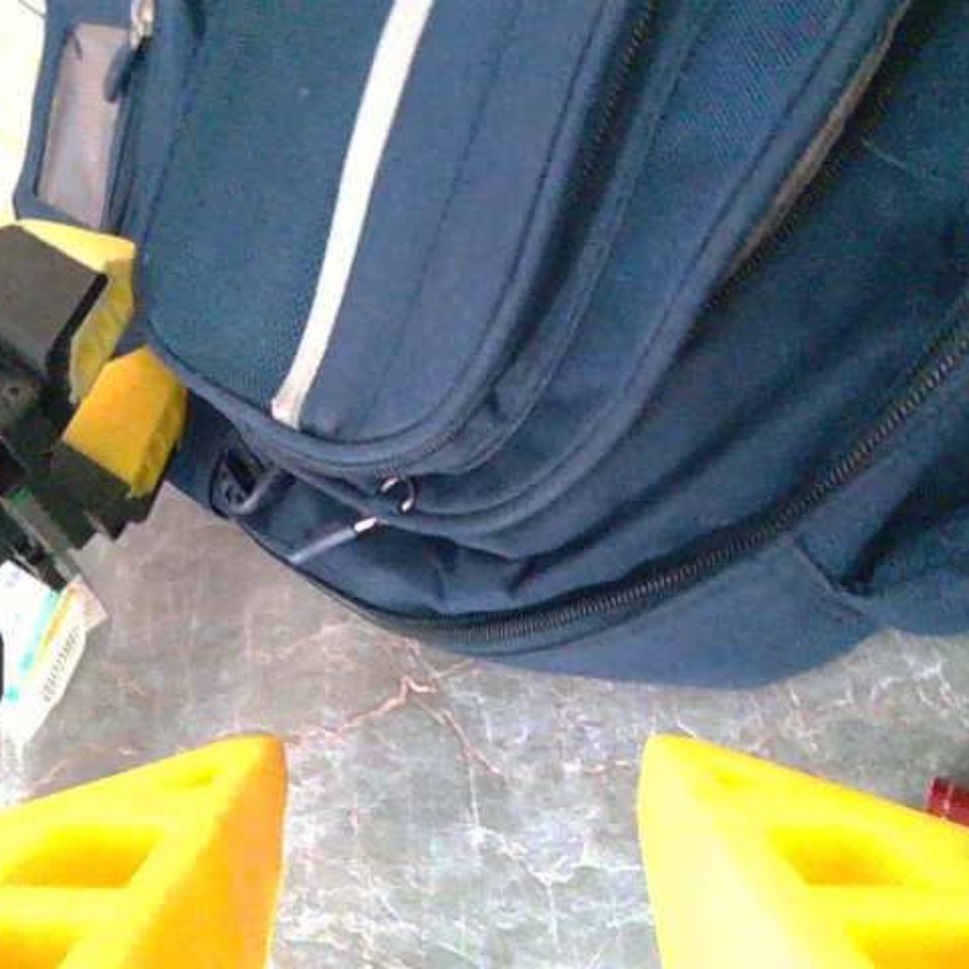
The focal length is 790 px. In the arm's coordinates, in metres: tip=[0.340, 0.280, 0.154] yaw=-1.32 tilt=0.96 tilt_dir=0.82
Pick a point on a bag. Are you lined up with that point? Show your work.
Bag: pixel (519, 424)
Where the gripper would land if lowered vertically: (791, 751)
Offset right in the picture ≈ -0.026 m
Offset up in the picture ≈ 0.068 m
Picture right, in the arm's axes = (cos(yaw), sin(yaw)) = (cos(-1.32), sin(-1.32)) = (0.248, -0.969)
Picture up, in the arm's axes = (-sin(yaw), cos(yaw)) = (0.969, 0.248)
Move = offset right × picture right + offset up × picture up = -0.026 × (0.248, -0.969) + 0.068 × (0.969, 0.248) = (0.059, 0.042) m
Goal = tip + move = (0.340, 0.280) + (0.059, 0.042) = (0.399, 0.322) m
Distance to move = √(0.059² + 0.042²) = 0.072 m
Lined up (within 0.02 m)? 0.072 ≥ 0.02, so no
